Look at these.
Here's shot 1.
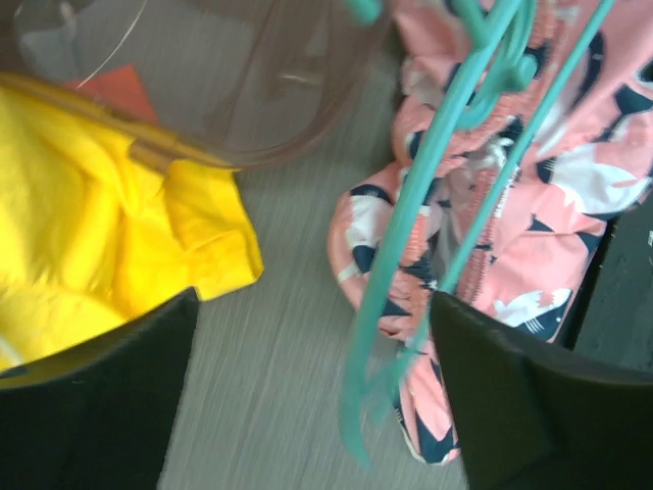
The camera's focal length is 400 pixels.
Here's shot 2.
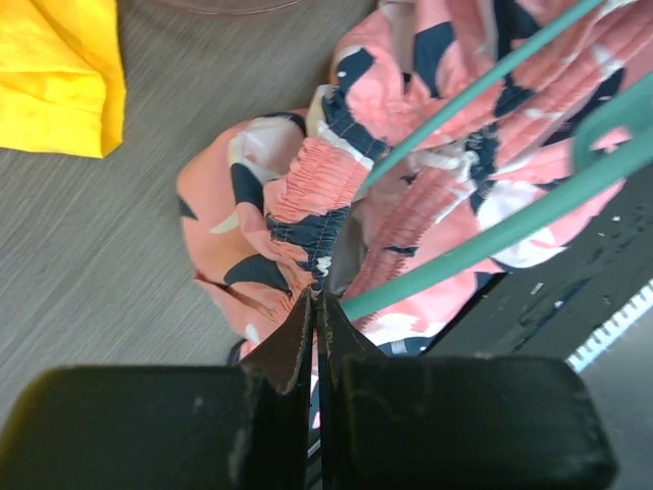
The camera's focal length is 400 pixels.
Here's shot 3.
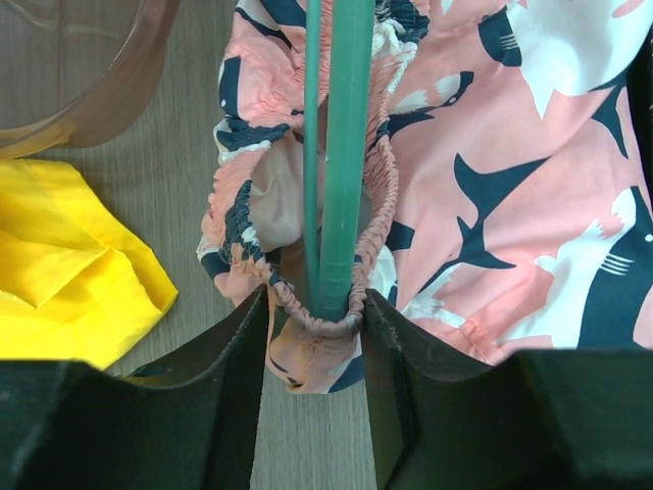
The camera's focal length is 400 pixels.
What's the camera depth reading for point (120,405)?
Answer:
43 millimetres
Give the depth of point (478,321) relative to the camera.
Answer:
211 millimetres
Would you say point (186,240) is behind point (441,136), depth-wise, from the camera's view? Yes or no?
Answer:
yes
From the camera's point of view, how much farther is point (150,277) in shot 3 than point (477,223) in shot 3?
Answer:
57 millimetres
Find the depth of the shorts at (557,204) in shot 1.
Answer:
328 millimetres
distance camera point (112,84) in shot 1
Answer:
427 millimetres
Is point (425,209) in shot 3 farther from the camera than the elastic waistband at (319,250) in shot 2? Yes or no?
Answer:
yes
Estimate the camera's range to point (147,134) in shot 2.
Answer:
284 millimetres
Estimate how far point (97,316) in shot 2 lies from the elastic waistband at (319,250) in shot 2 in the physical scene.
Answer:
249 millimetres
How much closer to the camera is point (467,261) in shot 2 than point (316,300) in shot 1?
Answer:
269 millimetres
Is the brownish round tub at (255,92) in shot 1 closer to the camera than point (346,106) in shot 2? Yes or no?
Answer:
no
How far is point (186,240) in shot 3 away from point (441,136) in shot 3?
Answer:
176 millimetres
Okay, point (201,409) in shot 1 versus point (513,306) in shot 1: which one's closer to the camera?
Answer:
point (513,306) in shot 1
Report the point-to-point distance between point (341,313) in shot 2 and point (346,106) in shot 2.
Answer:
104 millimetres
